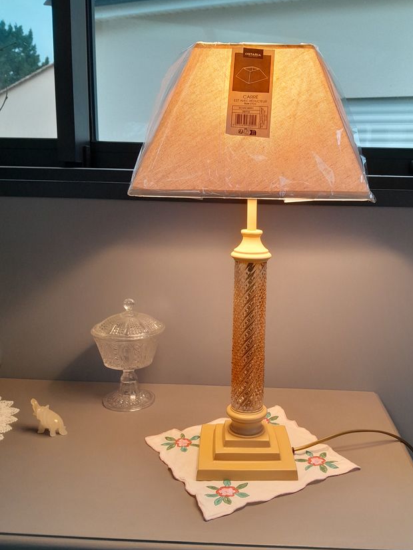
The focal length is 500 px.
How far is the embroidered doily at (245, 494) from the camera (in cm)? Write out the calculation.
Edges: (146, 438), (358, 468)
Actual size ≈ 34.0 cm
Size in the image = √((358 - 146)² + (468 - 438)²) = 214 px
Depth = focal length × actual size / size in the image = 500 × 34.0 / 214 = 79.4 cm
